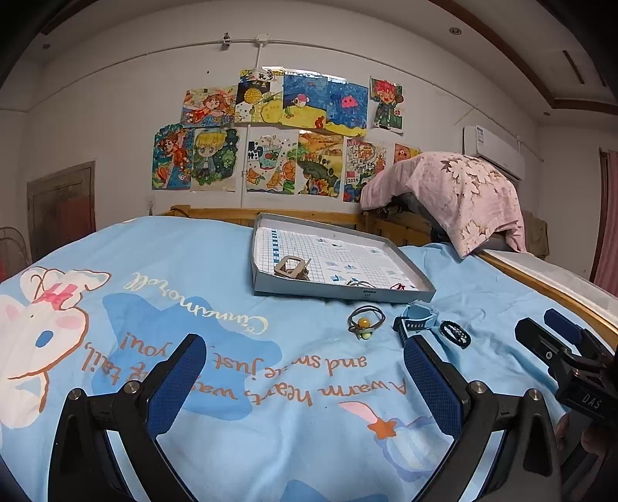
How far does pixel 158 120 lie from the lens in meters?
0.950

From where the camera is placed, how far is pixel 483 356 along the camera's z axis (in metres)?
0.246

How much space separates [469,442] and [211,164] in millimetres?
1350

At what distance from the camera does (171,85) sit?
888mm

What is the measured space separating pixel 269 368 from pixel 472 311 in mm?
352

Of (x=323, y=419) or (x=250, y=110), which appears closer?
(x=323, y=419)

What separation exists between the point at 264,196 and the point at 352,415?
120.8 cm

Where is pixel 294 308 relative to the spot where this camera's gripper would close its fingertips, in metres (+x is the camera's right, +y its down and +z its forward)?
(-0.016, 0.022, 0.212)

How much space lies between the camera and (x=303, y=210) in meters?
1.288

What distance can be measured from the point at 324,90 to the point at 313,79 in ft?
0.320

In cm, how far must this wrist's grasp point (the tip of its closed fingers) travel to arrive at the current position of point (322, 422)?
9.0

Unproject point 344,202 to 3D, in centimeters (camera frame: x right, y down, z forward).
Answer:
(22.2, -38.5, 131.9)

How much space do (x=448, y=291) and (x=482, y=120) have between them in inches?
75.52

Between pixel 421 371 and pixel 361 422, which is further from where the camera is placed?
pixel 361 422

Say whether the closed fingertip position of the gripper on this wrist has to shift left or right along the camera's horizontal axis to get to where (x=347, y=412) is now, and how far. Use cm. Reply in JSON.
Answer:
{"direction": "right", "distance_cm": 3.5}

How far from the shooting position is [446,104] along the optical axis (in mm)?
1187

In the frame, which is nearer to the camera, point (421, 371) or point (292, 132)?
point (421, 371)

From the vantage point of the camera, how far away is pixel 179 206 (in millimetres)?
1119

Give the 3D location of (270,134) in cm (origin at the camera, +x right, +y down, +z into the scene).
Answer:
(-18.5, -71.9, 111.8)

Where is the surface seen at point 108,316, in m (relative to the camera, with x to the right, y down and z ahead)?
(-0.198, 0.047, 0.175)

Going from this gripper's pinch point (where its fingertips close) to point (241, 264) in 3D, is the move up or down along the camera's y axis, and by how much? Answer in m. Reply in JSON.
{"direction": "up", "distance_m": 0.043}

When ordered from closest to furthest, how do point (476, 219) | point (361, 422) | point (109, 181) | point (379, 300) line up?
point (361, 422) < point (379, 300) < point (476, 219) < point (109, 181)

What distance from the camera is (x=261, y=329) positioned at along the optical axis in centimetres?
28.4

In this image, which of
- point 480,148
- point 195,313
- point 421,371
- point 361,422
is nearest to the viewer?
point 421,371

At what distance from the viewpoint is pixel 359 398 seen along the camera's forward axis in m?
0.193

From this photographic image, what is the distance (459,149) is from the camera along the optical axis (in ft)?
4.342

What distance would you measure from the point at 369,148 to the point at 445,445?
1421 millimetres
